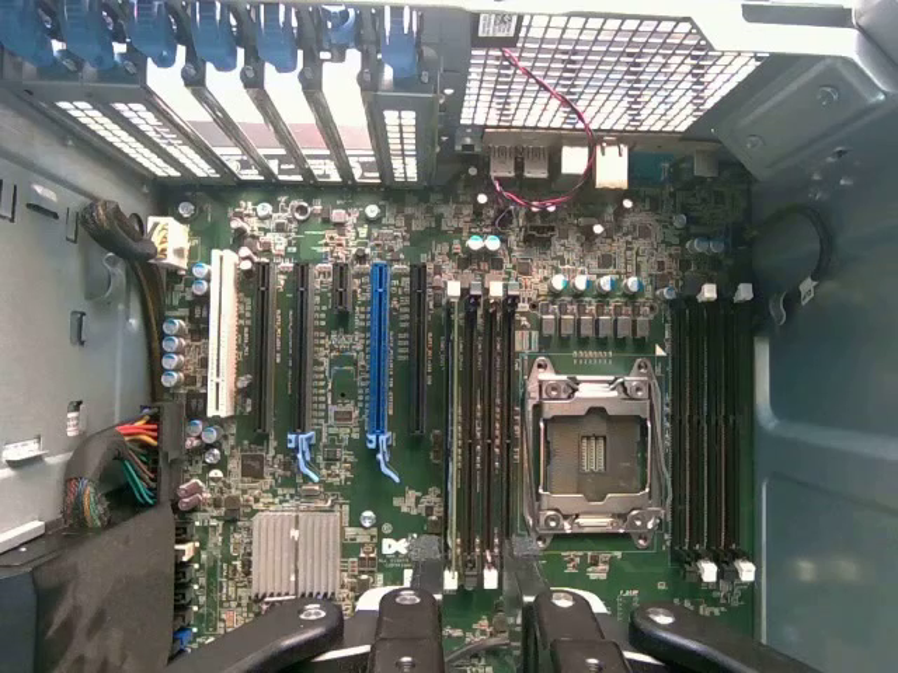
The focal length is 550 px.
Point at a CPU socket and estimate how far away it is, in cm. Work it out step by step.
Pixel: (594, 473)
Edges: (592, 532), (595, 375)
Apparent size = √((595 - 592)² + (532 - 375)²) = 157 px
Actual size ≈ 8.5 cm
Depth = focal length · actual size / apparent size = 550 · 8.5 / 157 = 29.8 cm
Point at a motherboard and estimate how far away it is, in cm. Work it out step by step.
Pixel: (459, 368)
Edges: (186, 419), (751, 393)
Apparent size = √((751 - 186)² + (419 - 393)²) = 566 px
Actual size ≈ 31.1 cm
Depth = focal length · actual size / apparent size = 550 · 31.1 / 566 = 30.2 cm
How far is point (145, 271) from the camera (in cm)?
28.2
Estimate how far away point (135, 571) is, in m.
0.233
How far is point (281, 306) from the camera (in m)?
0.301
